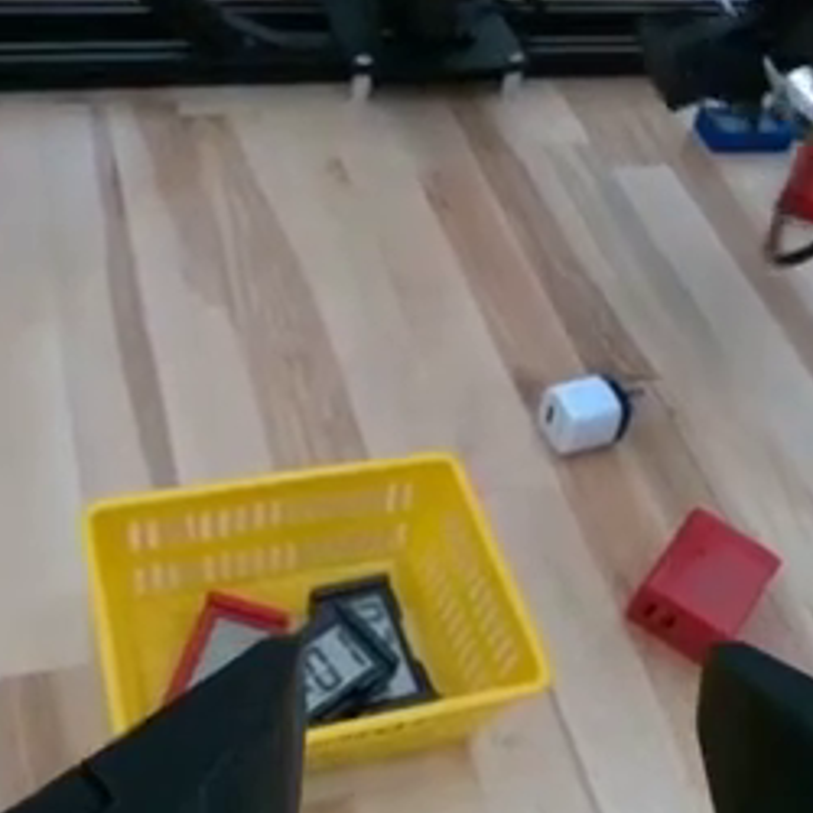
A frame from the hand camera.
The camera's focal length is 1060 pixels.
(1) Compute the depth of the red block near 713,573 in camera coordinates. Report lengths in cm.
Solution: 45.5 cm.
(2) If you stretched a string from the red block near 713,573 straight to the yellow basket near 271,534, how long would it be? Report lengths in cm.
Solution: 19.0 cm.
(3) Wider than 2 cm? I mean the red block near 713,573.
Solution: Yes.
